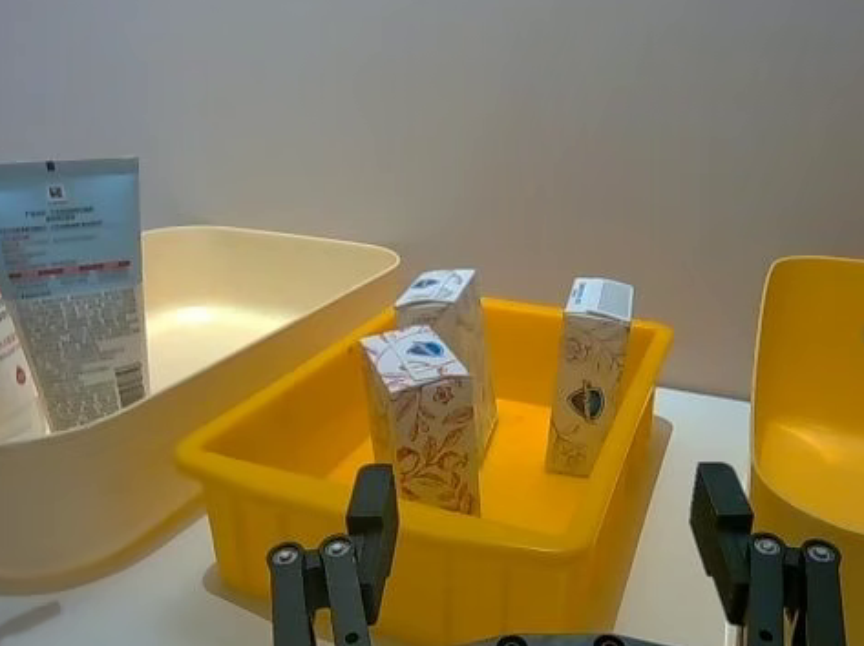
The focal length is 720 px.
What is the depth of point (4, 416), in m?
0.414
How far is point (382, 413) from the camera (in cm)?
31.2
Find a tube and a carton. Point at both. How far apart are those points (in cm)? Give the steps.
Tube: at (57, 223), depth ≈ 34.9 cm
Carton: at (598, 314), depth ≈ 37.1 cm
Gap in the image plane ≈ 27.1 cm
Depth gap = 37.1 - 34.9 = 2.2 cm
Total distance = √(gap in the image plane² + depth gap²) = √(27.1² + 2.2²) = 27.2 cm
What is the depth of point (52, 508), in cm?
30.5
